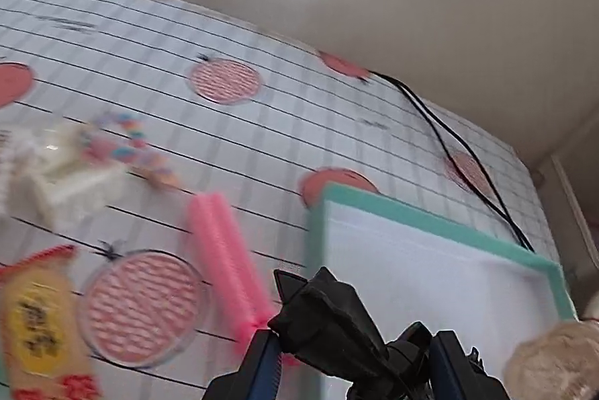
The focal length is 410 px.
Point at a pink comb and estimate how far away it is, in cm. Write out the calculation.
Pixel: (227, 263)
Edges: (208, 278), (251, 260)
Apparent size = sqrt((251 - 208)^2 + (278 - 260)^2) = 47 px
Real size ≈ 2.5 cm
Distance from the camera = focal length * real size / apparent size = 410 * 2.5 / 47 = 21.8 cm
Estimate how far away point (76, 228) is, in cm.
19.3
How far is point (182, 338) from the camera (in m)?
0.193
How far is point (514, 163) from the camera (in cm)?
50.3
